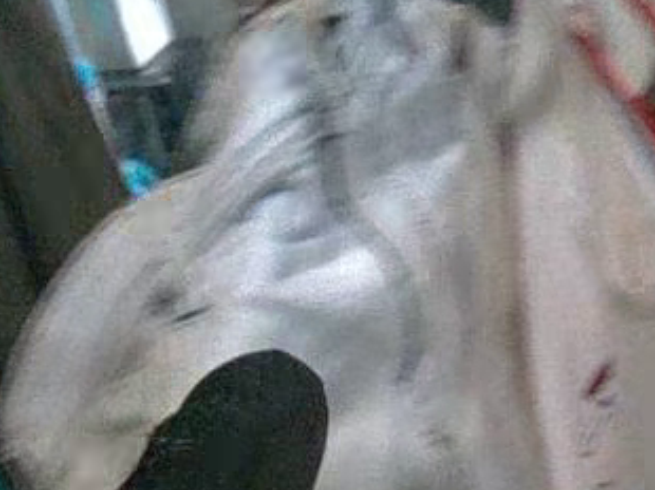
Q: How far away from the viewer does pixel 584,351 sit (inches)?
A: 15.2 in.
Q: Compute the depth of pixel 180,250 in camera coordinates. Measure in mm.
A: 243 mm.
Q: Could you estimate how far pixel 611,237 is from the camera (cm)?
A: 33.6 cm.
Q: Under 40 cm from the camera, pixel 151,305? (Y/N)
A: Y.
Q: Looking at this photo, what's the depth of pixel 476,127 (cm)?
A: 36.5 cm.
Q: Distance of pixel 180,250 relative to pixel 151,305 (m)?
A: 0.018 m.
